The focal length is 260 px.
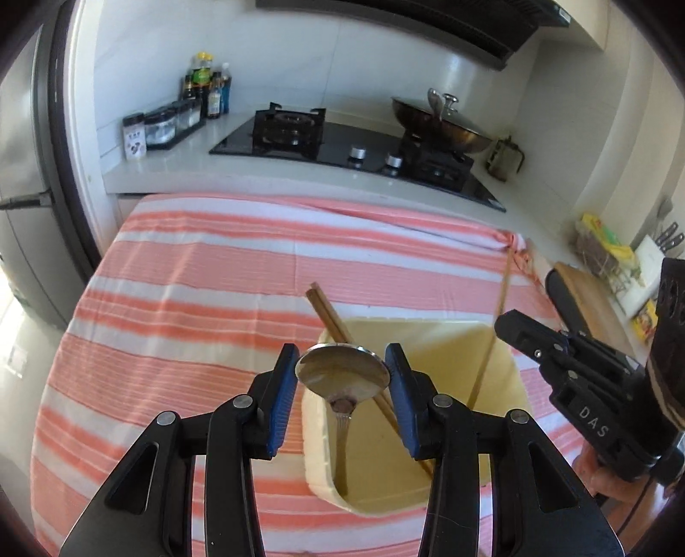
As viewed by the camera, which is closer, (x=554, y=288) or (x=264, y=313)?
(x=264, y=313)

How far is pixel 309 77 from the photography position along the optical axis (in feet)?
2.361

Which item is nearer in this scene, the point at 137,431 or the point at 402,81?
the point at 137,431

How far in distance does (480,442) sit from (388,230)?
1.411ft

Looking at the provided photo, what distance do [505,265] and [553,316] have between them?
15.9 centimetres

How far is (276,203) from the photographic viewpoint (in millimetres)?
430

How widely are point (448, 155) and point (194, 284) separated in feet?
2.277

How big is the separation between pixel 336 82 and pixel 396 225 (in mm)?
668

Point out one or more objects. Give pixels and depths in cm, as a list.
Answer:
- striped tablecloth (214,274): 32.7 cm
- holder (520,386): 16.3 cm
- spoon (343,377): 10.4 cm

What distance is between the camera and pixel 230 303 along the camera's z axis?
0.995ft

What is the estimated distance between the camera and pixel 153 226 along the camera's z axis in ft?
1.204

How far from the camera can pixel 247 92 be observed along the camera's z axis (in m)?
0.733

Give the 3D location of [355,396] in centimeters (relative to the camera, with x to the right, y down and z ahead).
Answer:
(0.7, 4.8, 10.6)

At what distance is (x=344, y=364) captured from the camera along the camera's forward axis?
0.335 feet

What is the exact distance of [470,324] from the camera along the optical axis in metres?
0.200

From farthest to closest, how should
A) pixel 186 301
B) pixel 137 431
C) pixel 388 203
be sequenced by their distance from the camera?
pixel 388 203 > pixel 186 301 > pixel 137 431

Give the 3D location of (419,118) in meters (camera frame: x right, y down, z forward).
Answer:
(0.196, -0.411, 0.543)

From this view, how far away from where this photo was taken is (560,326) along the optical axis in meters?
0.406
